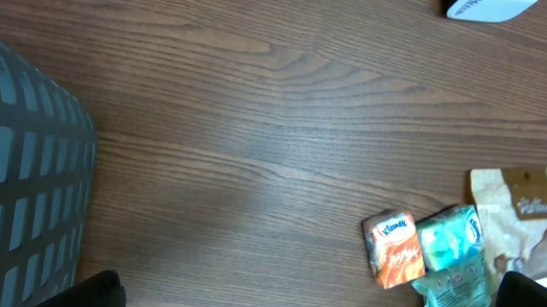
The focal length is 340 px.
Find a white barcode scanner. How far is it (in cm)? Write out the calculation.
Location: (482, 2)
Edges: (448, 2), (534, 2)
Apparent size = 534 - 448 = 86 px
Real size ≈ 9.1 cm
Distance = focal length × real size / apparent size = 340 × 9.1 / 86 = 36.0 cm
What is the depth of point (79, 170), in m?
0.27
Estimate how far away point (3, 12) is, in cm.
30.8
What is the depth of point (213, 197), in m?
0.35
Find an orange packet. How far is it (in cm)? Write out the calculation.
Location: (389, 229)
Edges: (384, 211), (402, 282)
Apparent size = √((402 - 384)² + (282 - 211)²) = 73 px
Real size ≈ 7.9 cm
Distance = focal length × real size / apparent size = 340 × 7.9 / 73 = 36.8 cm
